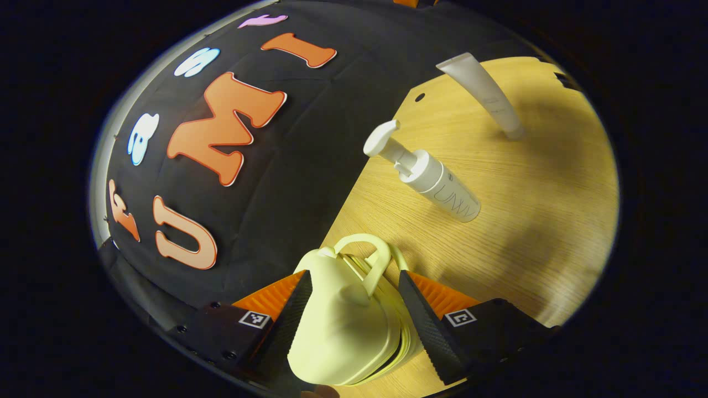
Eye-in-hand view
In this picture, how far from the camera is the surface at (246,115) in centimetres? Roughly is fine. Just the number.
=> 41
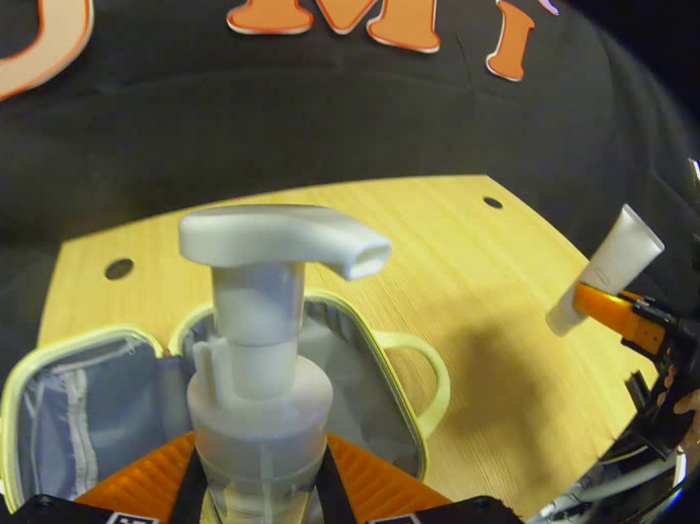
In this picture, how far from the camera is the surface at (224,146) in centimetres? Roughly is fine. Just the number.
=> 47
